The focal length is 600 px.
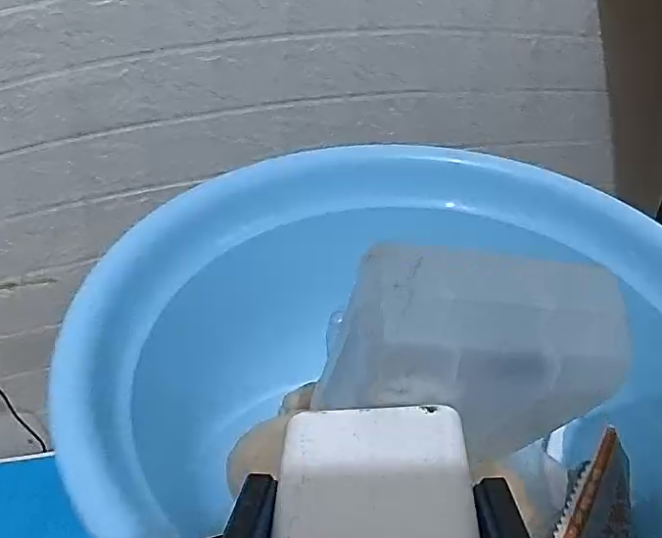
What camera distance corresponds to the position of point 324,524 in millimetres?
98

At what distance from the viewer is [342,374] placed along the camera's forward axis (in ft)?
0.405

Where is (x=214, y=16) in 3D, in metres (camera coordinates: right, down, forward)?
(-0.117, -0.252, 0.553)

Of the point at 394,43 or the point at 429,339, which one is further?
the point at 394,43

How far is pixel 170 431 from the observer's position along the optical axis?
0.208m

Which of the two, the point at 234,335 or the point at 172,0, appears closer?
the point at 234,335

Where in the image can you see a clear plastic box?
[477,348]

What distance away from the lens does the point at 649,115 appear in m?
0.769

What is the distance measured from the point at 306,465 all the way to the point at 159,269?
0.140m

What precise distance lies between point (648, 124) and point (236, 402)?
30.55 inches

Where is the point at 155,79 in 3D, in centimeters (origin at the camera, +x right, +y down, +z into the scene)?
(-17.9, -19.4, 57.2)

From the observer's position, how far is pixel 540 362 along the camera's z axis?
0.388ft

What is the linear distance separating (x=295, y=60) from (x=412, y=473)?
56.4 cm

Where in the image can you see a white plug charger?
[374,524]

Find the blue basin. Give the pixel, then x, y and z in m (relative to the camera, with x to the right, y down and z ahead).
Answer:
[134, 309], at (-0.073, 0.014, 0.215)

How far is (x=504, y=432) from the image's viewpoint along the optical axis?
133mm

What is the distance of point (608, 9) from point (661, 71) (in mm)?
145

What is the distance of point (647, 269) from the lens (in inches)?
9.56

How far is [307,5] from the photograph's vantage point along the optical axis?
57.1 cm
